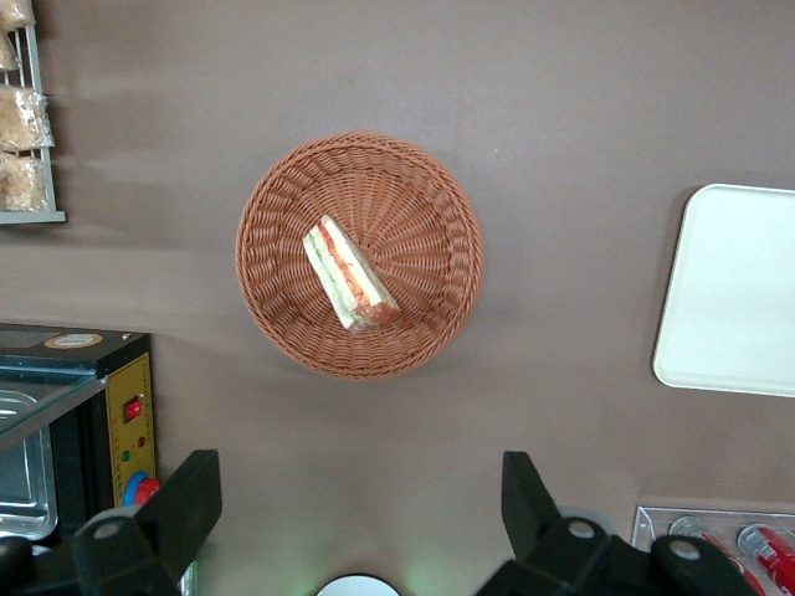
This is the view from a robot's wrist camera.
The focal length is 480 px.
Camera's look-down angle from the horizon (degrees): 78
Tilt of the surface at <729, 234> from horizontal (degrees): 1
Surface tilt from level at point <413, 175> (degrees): 57
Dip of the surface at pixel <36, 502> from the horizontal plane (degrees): 2
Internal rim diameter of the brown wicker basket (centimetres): 27
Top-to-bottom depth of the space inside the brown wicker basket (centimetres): 4
